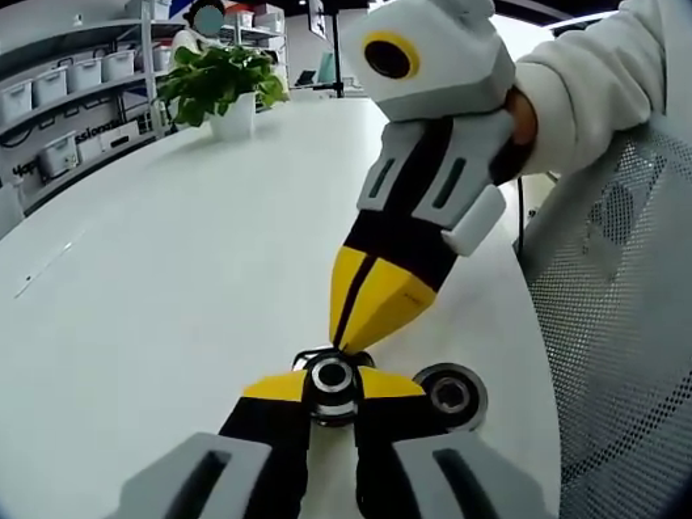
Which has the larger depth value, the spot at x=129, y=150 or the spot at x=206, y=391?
The spot at x=129, y=150.
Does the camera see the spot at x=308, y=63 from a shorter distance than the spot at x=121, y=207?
No.
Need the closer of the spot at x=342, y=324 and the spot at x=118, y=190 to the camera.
The spot at x=342, y=324.
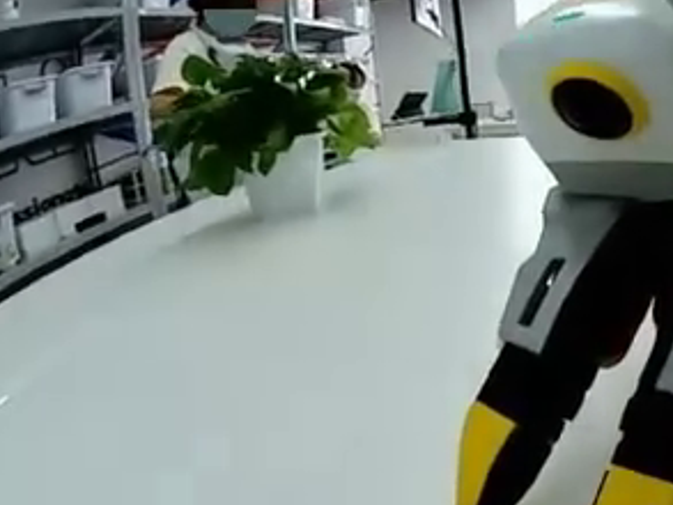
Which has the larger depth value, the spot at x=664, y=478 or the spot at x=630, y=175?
The spot at x=630, y=175.
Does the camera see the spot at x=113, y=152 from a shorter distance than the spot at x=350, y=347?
No.
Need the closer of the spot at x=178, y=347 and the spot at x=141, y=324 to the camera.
The spot at x=178, y=347.
